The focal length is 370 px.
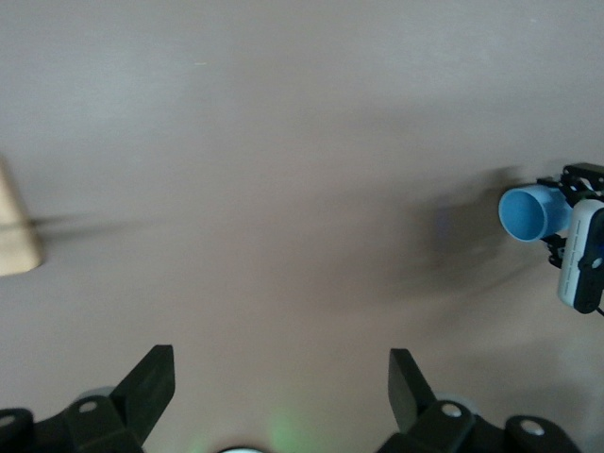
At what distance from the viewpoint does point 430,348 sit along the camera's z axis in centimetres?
63.1

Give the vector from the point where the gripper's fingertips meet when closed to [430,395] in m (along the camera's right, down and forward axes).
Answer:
(0.050, -0.010, -0.048)

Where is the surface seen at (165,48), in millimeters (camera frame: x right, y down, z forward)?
(-167, -219, 436)

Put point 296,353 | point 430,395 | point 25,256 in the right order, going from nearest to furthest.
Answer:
point 430,395, point 25,256, point 296,353

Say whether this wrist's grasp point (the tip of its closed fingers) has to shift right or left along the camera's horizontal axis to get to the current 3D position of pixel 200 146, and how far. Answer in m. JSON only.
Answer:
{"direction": "left", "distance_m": 0.126}

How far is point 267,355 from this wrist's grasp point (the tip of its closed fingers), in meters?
0.46

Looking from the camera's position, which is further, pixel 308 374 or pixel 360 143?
pixel 308 374

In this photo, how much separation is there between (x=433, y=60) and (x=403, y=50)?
44 millimetres

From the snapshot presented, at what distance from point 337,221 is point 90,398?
1.457 ft

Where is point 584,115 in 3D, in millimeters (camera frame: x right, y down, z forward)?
(406, -167, 526)

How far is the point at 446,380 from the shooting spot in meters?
0.66

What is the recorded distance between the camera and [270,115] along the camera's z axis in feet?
1.56

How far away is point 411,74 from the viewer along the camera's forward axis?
0.48 meters

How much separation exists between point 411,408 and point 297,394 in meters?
0.56

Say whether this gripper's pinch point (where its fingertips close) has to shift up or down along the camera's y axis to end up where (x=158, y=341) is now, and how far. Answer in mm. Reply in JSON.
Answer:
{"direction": "down", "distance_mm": 109}

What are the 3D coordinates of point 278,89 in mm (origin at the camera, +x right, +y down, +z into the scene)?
(-33, -181, 466)

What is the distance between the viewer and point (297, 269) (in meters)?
0.55

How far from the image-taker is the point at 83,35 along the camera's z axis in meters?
0.42

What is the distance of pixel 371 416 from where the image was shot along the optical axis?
0.67 meters

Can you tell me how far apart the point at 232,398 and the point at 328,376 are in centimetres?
16.8

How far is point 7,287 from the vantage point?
20.06 inches

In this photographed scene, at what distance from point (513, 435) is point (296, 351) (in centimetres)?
53.2

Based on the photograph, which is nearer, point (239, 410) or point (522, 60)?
point (522, 60)

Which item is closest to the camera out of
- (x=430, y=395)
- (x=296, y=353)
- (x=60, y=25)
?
(x=430, y=395)

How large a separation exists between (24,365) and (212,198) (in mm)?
394

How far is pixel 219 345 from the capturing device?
58.0 cm
